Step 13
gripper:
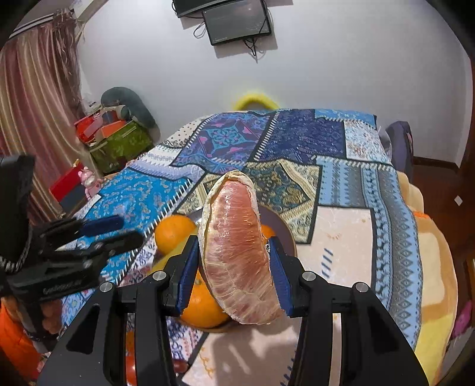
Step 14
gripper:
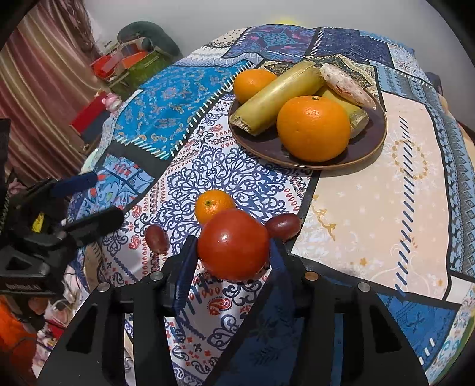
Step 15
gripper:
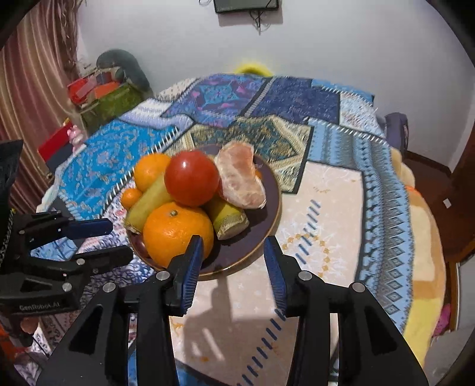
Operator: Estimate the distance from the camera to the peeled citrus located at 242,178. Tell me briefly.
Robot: I'd estimate 0.174 m.
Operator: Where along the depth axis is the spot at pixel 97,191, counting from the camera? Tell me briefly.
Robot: Close to 0.267 m.
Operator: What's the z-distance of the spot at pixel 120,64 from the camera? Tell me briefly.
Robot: Maybe 0.987 m.
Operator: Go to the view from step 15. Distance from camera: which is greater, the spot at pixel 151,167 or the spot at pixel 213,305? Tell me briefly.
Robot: The spot at pixel 151,167 is the more distant one.
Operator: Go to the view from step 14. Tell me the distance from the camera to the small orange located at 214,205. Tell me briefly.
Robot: Maybe 0.140 m.
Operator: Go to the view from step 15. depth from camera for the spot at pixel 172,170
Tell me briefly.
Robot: The spot at pixel 172,170 sits about 0.143 m away.
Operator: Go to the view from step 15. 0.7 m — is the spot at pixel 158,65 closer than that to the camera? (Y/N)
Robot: N
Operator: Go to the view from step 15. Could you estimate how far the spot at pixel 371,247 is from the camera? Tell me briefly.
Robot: Looks like 0.155 m.
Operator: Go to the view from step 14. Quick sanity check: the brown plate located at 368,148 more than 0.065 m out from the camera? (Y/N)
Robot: Y
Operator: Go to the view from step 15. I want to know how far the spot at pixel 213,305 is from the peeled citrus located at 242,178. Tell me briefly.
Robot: 0.123 m
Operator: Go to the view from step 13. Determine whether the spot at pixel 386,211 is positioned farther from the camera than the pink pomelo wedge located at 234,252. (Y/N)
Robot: Y
